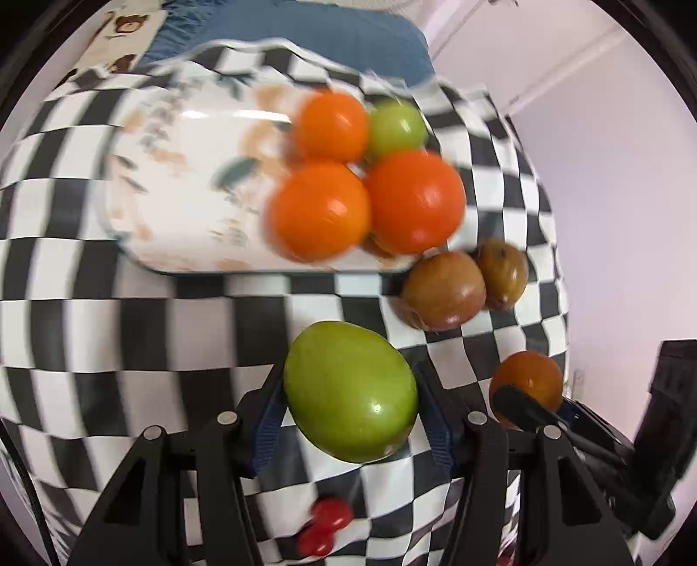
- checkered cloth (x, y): [130, 327]
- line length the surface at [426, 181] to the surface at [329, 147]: 7 cm
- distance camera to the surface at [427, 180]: 16 cm
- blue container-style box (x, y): not in this picture
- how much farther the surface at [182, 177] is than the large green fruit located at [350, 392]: 7 cm
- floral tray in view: yes
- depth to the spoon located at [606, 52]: no spoon in view
